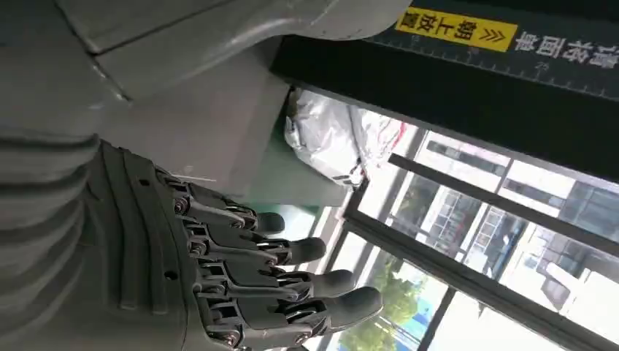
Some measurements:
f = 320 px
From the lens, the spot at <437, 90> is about 10.2 inches away.
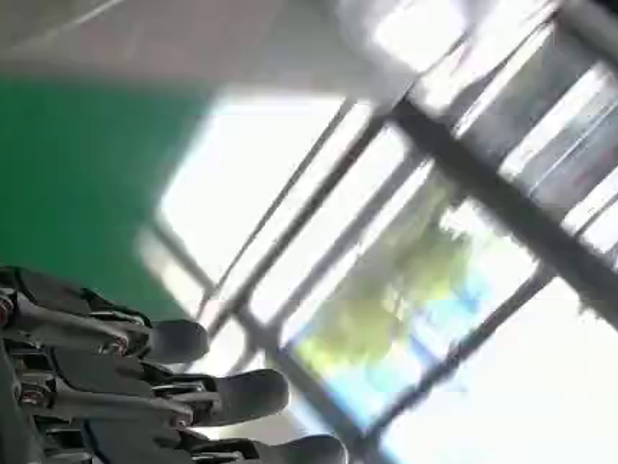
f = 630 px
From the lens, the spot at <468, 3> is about 18.5 inches away.
